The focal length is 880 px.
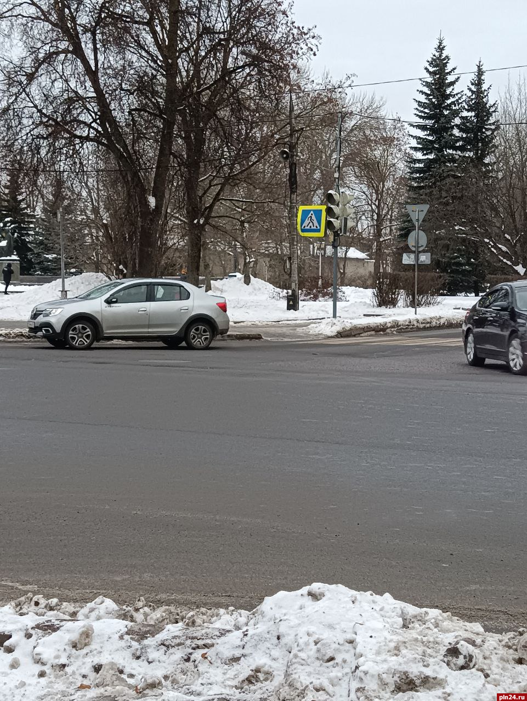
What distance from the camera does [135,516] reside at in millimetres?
5469

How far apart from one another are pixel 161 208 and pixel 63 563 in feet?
80.8

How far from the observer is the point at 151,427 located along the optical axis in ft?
28.2

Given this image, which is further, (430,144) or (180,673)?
(430,144)

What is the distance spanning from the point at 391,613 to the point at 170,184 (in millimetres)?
28497

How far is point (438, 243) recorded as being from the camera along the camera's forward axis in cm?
5384

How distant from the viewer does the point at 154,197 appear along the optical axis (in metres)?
28.1

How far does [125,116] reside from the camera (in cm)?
2777

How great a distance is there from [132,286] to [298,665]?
51.9 feet

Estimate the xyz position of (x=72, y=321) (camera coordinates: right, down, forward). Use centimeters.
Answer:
(-386, -59, 1784)

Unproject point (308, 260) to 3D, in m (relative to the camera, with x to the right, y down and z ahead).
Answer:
(3.45, -6.92, 67.75)

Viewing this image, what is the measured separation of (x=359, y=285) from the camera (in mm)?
69125

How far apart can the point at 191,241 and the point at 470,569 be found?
28270 mm

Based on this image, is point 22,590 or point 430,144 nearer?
point 22,590

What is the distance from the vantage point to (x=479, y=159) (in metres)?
56.5

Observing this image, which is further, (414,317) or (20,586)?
(414,317)

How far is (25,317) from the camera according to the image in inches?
1056

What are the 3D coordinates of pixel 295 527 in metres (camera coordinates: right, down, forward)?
(0.19, 1.06, 5.28)

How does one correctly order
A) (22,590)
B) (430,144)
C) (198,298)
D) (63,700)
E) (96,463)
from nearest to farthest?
(63,700) < (22,590) < (96,463) < (198,298) < (430,144)

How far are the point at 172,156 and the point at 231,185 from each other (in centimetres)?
398

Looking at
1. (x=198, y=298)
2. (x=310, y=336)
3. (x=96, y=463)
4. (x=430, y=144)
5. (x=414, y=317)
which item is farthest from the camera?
(x=430, y=144)

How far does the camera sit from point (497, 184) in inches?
2108

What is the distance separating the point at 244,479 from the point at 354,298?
3935 cm
